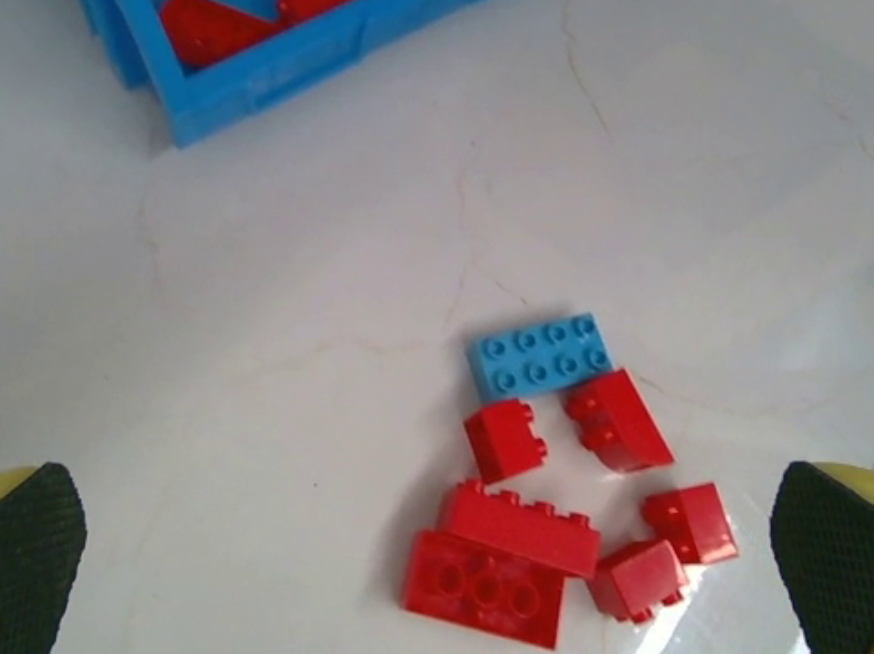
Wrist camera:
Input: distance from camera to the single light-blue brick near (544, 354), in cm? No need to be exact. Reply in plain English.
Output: The camera is separated from the single light-blue brick near (544, 354) by 34 cm.
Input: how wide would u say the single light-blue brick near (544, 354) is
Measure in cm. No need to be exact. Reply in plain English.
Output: To fit around the single light-blue brick near (544, 354), the fingers should spread 3 cm.
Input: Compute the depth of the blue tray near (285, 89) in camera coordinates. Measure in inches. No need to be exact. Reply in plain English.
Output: The z-distance from the camera to the blue tray near (285, 89) is 14 in.
